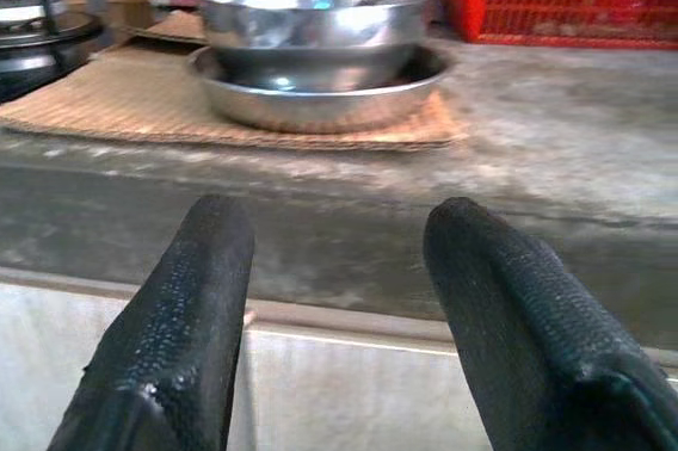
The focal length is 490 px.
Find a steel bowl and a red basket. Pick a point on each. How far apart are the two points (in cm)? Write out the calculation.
Steel bowl: pixel (297, 35), depth ≈ 25.9 cm
Red basket: pixel (549, 4), depth ≈ 48.6 cm
Gap across the image ≈ 27.2 cm
Depth gap = 48.6 − 25.9 = 22.7 cm
Total distance = √(gap across the image² + depth gap²) = √(27.2² + 22.7²) = 35.4 cm
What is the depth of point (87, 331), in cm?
31.5
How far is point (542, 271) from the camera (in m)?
0.068
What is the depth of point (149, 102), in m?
0.326
